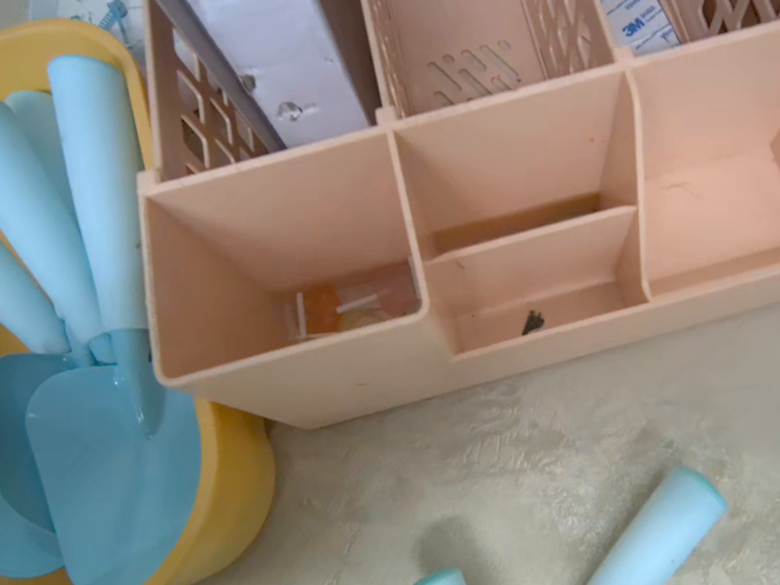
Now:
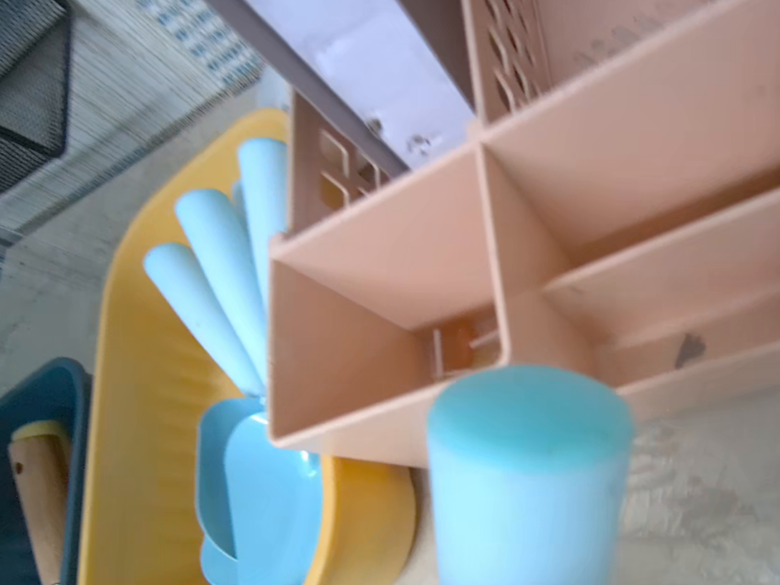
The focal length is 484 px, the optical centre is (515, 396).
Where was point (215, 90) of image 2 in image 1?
out of view
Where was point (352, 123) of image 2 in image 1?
[226, 74]
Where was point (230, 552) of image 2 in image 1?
[46, 525]
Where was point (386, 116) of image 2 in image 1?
[262, 76]
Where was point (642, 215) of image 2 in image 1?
[499, 213]
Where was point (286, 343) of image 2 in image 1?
[164, 285]
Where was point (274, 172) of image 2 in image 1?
[106, 99]
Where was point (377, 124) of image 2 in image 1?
[250, 81]
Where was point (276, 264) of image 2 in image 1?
[148, 202]
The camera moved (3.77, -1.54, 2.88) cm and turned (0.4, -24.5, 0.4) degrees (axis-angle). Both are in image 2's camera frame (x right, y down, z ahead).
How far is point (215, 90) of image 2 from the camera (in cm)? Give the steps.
In image 1: out of view, so can't triangulate
Depth ≈ 44.0 cm
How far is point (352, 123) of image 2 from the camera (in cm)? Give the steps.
In image 1: (226, 74)
Lens distortion: small, but non-square pixels can throw off triangulation
Depth ≈ 18.4 cm
